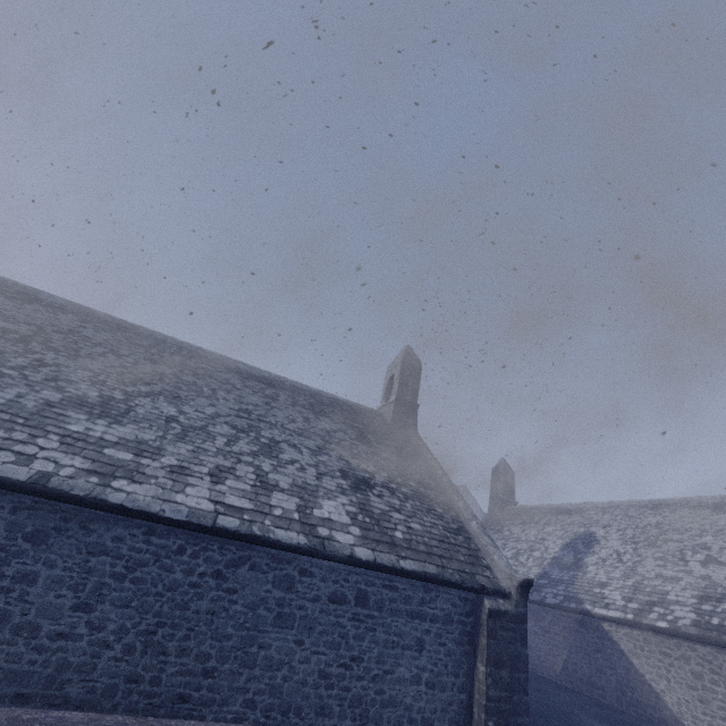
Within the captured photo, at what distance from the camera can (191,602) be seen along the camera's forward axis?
21.7ft

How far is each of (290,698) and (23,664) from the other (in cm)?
433

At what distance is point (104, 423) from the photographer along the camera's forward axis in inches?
328

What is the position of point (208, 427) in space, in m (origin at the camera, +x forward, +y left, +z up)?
(9.95, 4.25, -1.76)

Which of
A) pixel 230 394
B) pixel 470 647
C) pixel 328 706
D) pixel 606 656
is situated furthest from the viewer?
pixel 606 656

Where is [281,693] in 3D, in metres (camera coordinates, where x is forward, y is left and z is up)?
(6.68, 1.49, -6.08)

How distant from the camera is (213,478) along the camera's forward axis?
8.26 m

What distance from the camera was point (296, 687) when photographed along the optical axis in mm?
6801

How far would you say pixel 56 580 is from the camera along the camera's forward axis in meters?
6.02

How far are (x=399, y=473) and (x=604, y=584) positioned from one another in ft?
39.9

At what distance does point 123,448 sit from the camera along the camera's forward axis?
25.8 feet

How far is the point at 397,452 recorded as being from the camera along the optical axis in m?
13.9

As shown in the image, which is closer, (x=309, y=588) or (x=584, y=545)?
(x=309, y=588)

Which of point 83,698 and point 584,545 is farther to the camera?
point 584,545

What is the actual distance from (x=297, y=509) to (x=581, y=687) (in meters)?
15.6

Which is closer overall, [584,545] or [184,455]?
[184,455]

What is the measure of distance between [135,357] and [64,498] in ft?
21.3

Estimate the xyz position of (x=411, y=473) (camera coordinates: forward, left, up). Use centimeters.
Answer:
(1273, -169, -388)

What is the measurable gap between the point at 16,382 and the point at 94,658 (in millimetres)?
6091

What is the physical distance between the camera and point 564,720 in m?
10.5

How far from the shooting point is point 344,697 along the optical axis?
705 cm

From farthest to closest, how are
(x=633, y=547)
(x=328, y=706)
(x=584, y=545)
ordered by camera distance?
(x=584, y=545), (x=633, y=547), (x=328, y=706)

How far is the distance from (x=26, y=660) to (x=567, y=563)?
21.8m
